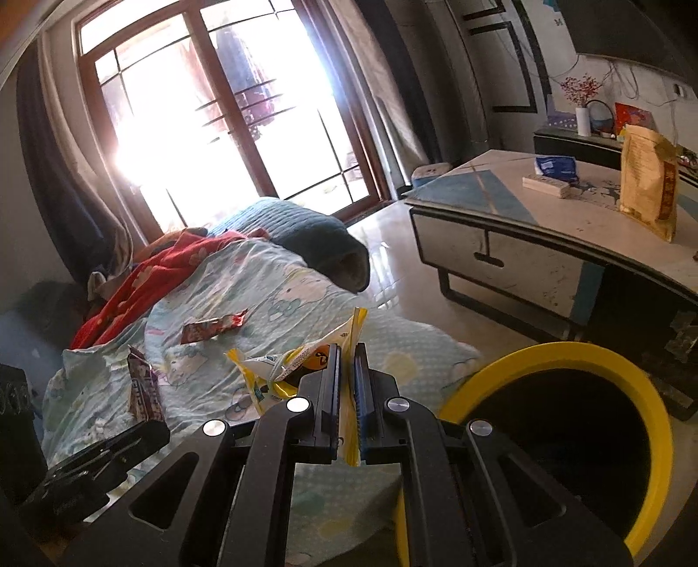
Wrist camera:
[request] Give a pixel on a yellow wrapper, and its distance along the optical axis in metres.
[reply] column 349, row 340, 0.120m
